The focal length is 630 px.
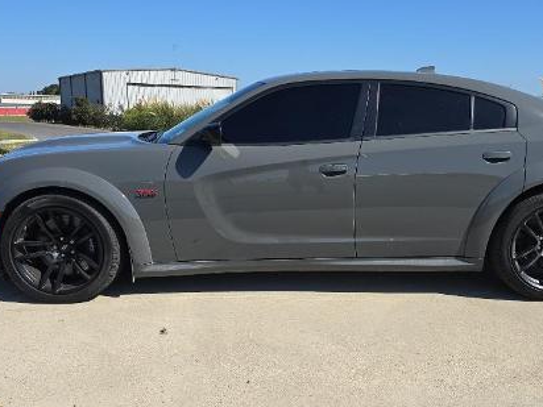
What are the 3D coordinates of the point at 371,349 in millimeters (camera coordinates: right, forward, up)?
(550, 3450, -808)

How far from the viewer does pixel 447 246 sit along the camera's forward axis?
423 centimetres

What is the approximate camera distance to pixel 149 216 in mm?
4179

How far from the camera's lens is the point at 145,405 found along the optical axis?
289 centimetres

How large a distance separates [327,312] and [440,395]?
1.21m

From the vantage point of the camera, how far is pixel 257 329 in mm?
3751

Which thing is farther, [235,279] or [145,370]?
[235,279]

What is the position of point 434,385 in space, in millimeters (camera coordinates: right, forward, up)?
(792, 3021, -885)

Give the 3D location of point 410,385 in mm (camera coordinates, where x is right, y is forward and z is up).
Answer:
(678, 3030, -886)

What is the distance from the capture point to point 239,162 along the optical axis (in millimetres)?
4161

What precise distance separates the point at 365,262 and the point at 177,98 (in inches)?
1893

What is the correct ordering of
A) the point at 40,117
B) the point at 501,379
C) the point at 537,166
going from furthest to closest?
the point at 40,117 → the point at 537,166 → the point at 501,379

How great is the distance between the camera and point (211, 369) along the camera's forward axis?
325 centimetres

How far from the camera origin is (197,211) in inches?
164

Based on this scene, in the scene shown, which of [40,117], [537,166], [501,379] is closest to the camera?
[501,379]

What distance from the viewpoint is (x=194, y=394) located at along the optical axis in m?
2.99

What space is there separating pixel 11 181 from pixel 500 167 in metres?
3.23

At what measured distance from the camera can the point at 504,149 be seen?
4.14 metres

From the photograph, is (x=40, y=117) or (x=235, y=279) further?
(x=40, y=117)

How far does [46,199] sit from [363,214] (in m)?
2.08

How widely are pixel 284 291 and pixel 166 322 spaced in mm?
920

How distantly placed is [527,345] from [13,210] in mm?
3325
